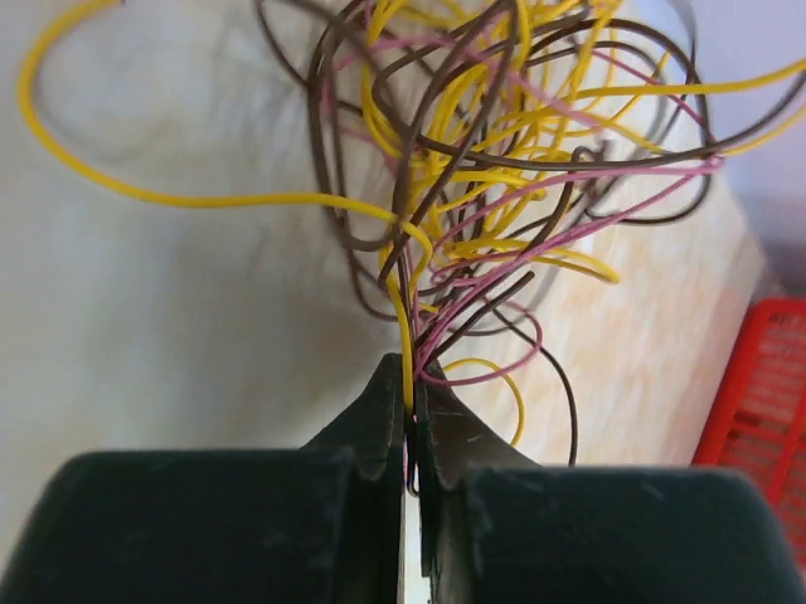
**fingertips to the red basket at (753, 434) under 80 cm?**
yes

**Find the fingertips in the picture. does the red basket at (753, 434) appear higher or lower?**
lower

